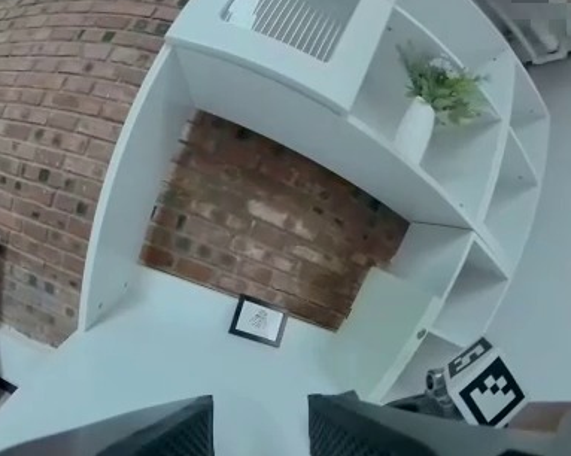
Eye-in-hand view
I need to know if pixel 93,185 is closer than 100 cm to the camera.
yes
distance from camera to pixel 370,420? (Unit: centimetres) Tell me briefly.
Maybe 5.5 cm.
What's the distance from my viewpoint to pixel 181,276? (Unit: centimetres) Tell me briefly.
Close to 62.4 cm.
